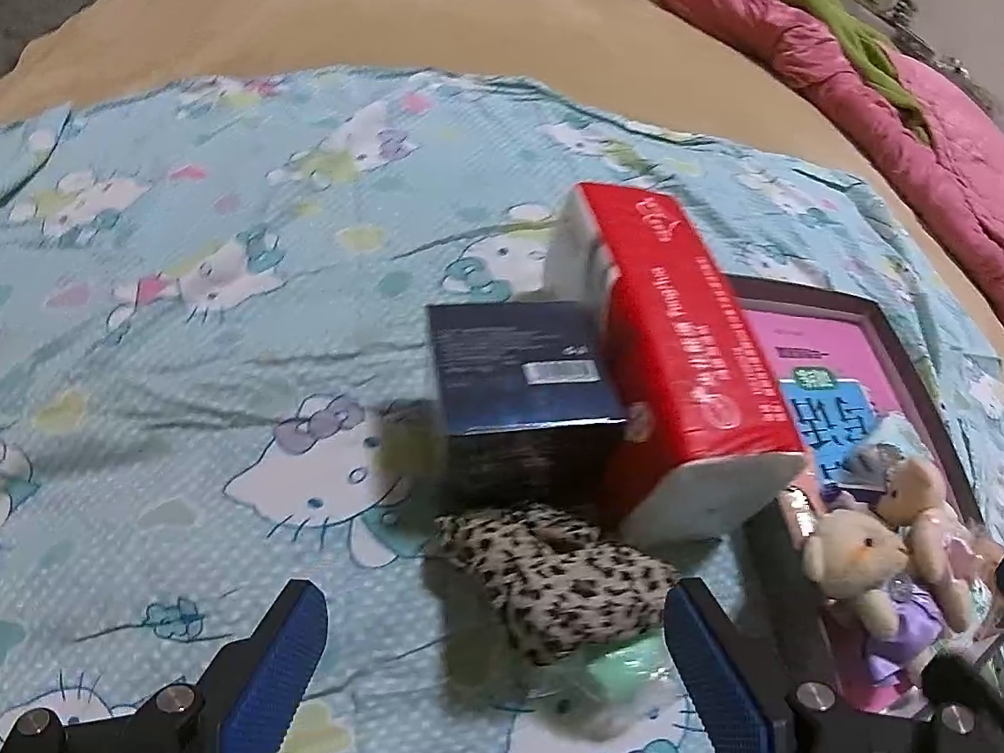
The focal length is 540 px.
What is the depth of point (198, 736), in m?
0.06
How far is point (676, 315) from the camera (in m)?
0.22
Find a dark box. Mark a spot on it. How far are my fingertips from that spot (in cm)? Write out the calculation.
Where the fingertips would meet: pixel (498, 583), depth ≈ 13.1 cm
Dark box: pixel (523, 390), depth ≈ 21.6 cm
Forward = object depth - fingertip depth = 21.6 - 13.1 = 8.5 cm
Right of the fingertips ≈ 1.0 cm
Down from the fingertips ≈ -5.5 cm
Straight-line distance = sqrt(forward^2 + right^2 + down^2) = sqrt(8.5^2 + 1.0^2 + (-5.5)^2) = 10.2 cm
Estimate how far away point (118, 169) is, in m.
0.31
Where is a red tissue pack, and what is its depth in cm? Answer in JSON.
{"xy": [681, 354], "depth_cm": 21.2}
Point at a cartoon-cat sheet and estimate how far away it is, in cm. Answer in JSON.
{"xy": [151, 354], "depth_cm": 24.7}
